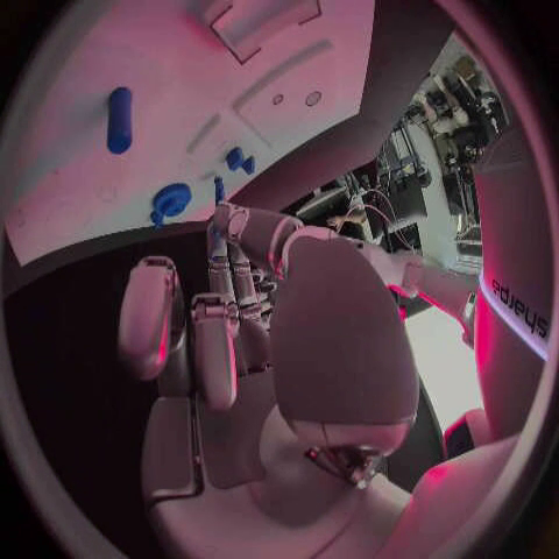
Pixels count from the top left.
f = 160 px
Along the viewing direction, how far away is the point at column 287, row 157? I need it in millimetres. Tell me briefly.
About 286 mm from the camera.
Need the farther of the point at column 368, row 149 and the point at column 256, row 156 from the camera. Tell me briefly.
Farther: the point at column 368, row 149
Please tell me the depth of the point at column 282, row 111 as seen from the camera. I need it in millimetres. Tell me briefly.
Somewhere near 150 mm.
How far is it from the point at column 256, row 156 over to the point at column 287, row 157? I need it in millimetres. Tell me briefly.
It comes to 88 mm.
